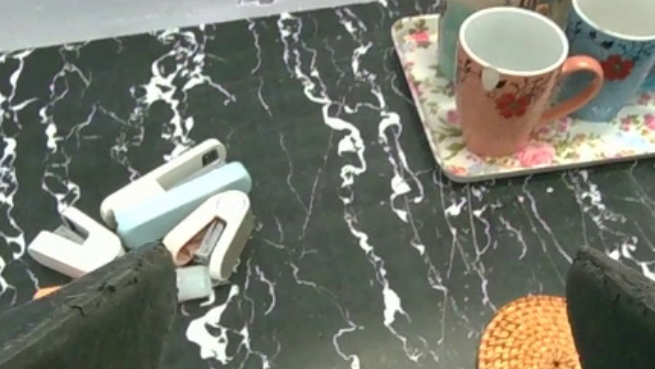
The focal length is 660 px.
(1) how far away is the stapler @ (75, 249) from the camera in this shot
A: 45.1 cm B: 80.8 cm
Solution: A
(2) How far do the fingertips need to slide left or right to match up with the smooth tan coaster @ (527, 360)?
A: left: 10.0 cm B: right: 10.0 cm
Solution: B
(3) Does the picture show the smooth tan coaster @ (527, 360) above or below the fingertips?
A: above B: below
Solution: B
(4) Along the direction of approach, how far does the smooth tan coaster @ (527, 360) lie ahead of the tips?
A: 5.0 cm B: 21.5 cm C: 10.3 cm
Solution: C
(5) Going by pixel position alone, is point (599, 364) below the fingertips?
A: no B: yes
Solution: B
